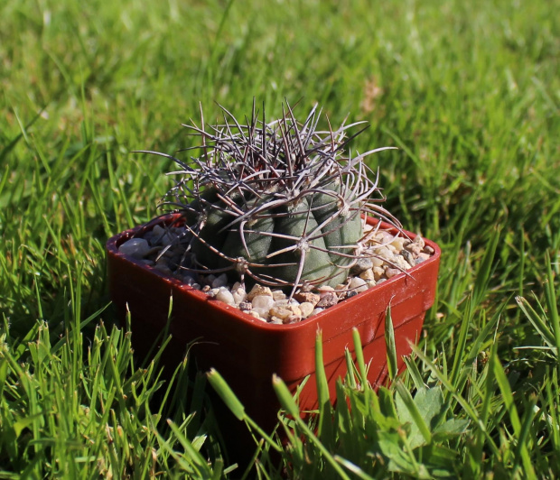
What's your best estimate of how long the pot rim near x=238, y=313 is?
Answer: 8.7 centimetres
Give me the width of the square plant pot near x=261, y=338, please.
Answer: 7.9 centimetres
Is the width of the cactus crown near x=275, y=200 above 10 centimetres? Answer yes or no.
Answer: no
